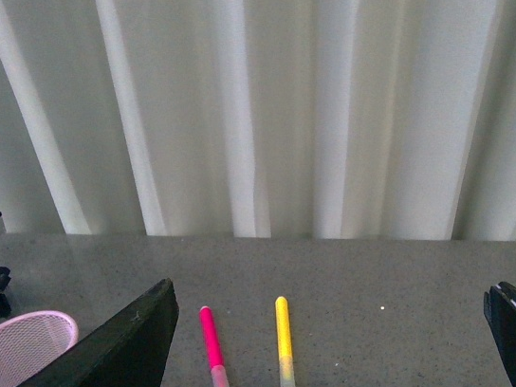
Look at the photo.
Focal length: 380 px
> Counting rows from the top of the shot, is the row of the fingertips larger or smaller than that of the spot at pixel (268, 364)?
The row number is smaller for the fingertips.
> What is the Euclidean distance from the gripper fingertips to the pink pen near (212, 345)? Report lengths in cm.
Estimated at 37.1cm.
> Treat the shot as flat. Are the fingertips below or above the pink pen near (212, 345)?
In the shot, the fingertips are above the pink pen near (212, 345).
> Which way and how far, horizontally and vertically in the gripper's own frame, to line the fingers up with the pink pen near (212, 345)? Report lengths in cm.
You'd move 10.2cm left and 28.3cm down.
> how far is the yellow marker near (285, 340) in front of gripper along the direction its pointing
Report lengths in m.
Roughly 0.224m.
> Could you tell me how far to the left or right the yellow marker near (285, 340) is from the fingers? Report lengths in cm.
Looks like 2.0cm left.
